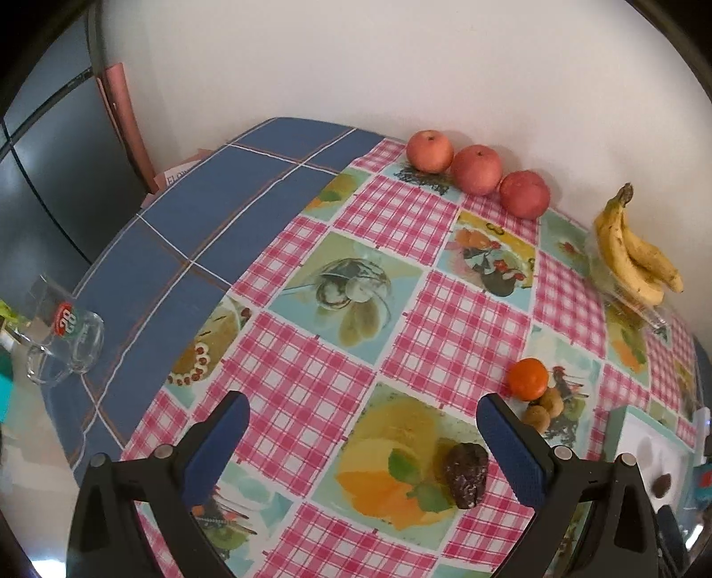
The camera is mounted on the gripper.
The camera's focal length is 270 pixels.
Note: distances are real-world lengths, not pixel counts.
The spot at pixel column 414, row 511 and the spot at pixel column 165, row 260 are 38.0 centimeters apart.
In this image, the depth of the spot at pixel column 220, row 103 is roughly 49.4 centimeters.
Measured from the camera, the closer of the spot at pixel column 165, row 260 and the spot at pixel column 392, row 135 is the spot at pixel column 165, row 260.
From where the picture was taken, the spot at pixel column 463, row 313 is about 25.4 centimeters away.
